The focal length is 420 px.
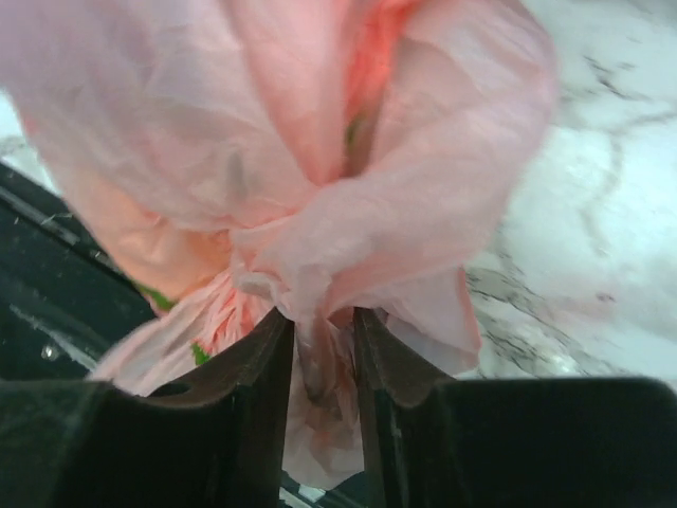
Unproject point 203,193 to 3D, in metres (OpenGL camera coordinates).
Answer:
(-0.045, 0.021, -0.136)

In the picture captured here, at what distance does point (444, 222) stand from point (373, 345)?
5.3 centimetres

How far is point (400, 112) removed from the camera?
0.144m

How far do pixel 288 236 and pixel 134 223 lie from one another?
0.072 metres

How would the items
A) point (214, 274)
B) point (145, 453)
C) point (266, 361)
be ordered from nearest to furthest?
point (145, 453) → point (266, 361) → point (214, 274)

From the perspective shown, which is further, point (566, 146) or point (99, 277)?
point (99, 277)

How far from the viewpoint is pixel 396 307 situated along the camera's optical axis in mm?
139

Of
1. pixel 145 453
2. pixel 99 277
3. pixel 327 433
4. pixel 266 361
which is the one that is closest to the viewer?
pixel 145 453

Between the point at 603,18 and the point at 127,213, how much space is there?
21.5 cm

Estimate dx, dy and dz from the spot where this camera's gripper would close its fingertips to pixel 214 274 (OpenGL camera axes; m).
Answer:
(-0.046, 0.012, -0.020)

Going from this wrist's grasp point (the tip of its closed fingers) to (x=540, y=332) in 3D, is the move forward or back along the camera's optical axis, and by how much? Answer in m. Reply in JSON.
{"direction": "forward", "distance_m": 0.058}

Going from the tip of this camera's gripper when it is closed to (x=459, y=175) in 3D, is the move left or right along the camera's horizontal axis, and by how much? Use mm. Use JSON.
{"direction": "right", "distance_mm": 44}

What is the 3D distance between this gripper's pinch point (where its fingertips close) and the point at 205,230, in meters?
0.051

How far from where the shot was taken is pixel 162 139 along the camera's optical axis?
0.133m

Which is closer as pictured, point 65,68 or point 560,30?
point 65,68

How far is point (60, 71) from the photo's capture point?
5.17 inches

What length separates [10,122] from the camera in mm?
270

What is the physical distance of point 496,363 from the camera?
8.49 inches

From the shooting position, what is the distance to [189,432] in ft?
0.159

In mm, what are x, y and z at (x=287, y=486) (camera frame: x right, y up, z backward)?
(-35, -147, -263)

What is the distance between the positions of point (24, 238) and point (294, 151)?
0.252 m

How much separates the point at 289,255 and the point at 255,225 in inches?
0.92

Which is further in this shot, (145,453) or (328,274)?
(328,274)

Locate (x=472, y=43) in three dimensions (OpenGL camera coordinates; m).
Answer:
(0.043, 0.070, -0.136)

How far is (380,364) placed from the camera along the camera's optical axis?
0.088m

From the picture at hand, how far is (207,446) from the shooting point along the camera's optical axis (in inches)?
2.13

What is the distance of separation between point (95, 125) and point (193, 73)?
3.9cm
